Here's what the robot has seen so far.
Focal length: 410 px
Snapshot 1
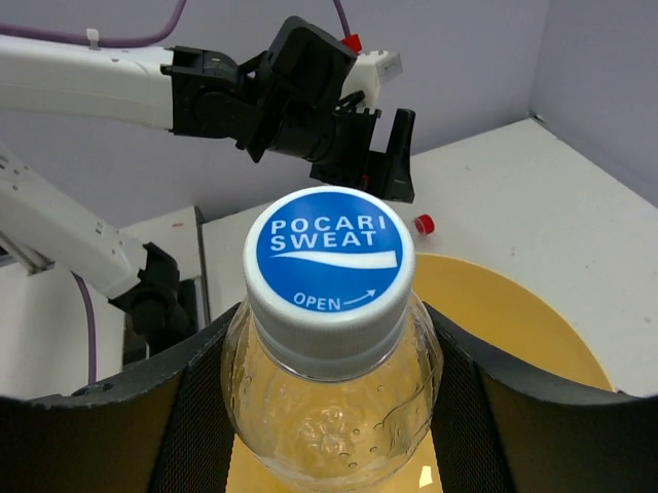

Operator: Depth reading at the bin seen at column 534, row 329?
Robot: 27.3 centimeters.
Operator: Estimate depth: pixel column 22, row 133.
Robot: Approximately 61.4 centimeters.
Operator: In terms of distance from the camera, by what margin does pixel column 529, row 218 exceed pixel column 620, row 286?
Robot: Depth difference is 10.8 centimeters.
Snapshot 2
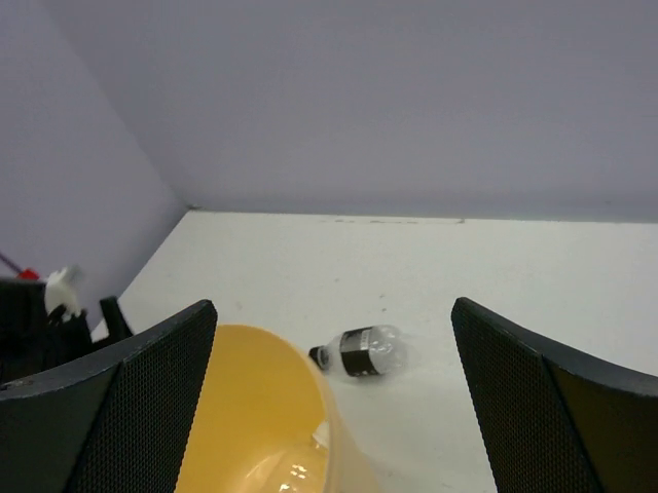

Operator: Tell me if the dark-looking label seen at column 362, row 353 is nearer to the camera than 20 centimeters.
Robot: nope
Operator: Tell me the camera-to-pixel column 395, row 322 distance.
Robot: Its depth is about 60.3 centimeters.
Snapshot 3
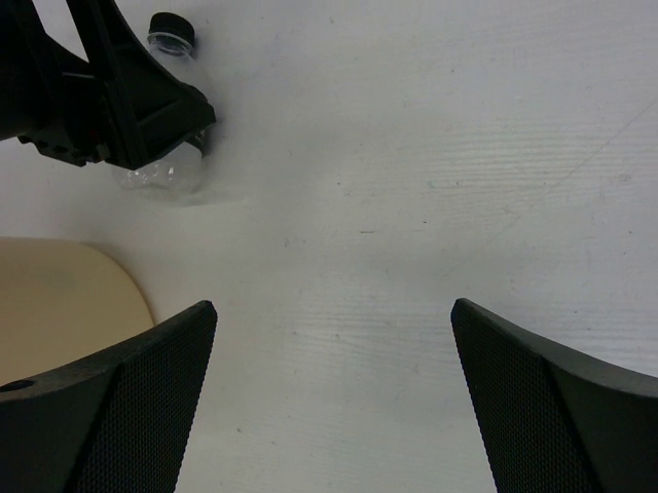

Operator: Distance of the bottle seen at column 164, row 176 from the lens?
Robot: 30.8 centimeters from the camera.
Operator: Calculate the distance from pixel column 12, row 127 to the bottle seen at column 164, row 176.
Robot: About 11.2 centimeters apart.
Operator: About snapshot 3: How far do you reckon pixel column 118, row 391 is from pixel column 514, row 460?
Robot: Around 9.4 centimeters.
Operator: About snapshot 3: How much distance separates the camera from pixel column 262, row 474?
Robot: Its depth is about 32.0 centimeters.
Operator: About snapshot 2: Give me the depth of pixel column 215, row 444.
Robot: Maybe 44.0 centimeters.
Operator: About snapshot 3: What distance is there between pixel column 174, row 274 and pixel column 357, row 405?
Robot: 18.4 centimeters or so.
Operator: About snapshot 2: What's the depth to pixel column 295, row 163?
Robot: Pixel column 295, row 163 sits about 78.7 centimeters away.
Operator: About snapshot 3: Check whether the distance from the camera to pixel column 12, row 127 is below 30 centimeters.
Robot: yep
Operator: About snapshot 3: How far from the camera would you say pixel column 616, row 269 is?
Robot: About 22.2 centimeters.
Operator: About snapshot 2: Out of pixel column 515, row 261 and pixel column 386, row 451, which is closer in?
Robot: It's pixel column 386, row 451.
